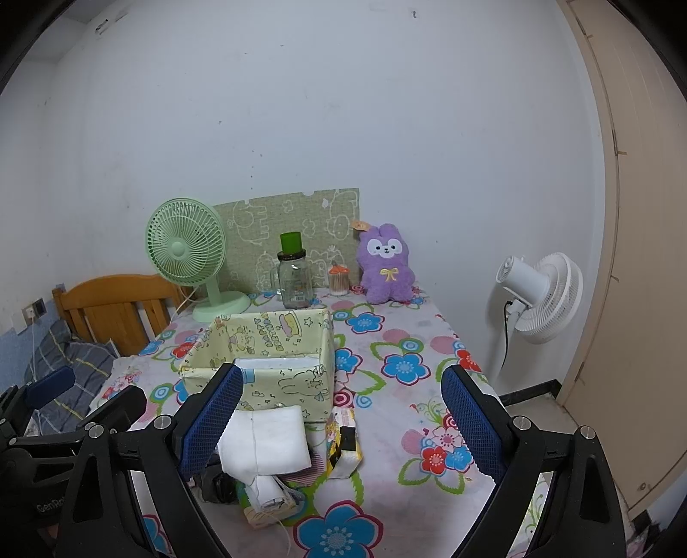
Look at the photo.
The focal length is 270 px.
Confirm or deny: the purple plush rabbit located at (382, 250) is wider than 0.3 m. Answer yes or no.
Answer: no
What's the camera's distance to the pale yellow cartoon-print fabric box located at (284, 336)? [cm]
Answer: 43.0 cm
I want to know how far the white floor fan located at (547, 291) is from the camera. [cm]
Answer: 58.7 cm
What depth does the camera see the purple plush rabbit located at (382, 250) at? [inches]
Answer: 26.0 in
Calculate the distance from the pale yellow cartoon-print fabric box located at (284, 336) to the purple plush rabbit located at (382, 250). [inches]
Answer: 13.9 in
